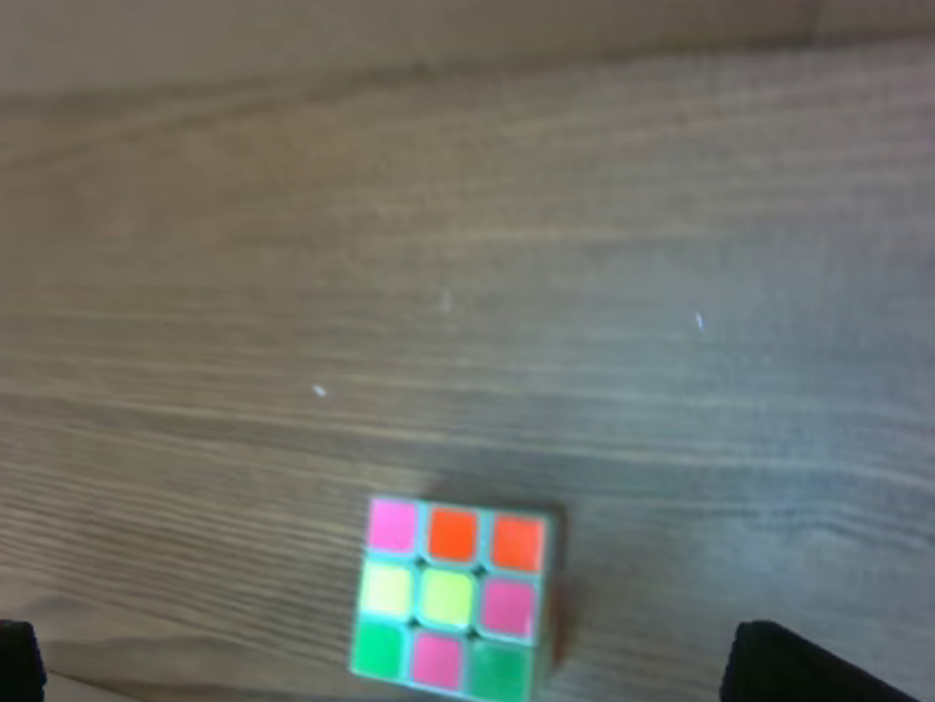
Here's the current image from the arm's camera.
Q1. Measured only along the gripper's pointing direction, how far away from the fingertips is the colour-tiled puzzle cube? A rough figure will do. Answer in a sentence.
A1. Moving straight along its axis, the tool tip reaches the level of the colour-tiled puzzle cube after 10 cm.

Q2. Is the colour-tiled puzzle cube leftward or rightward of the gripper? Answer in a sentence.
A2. To line up with the colour-tiled puzzle cube, the gripper must shift right.

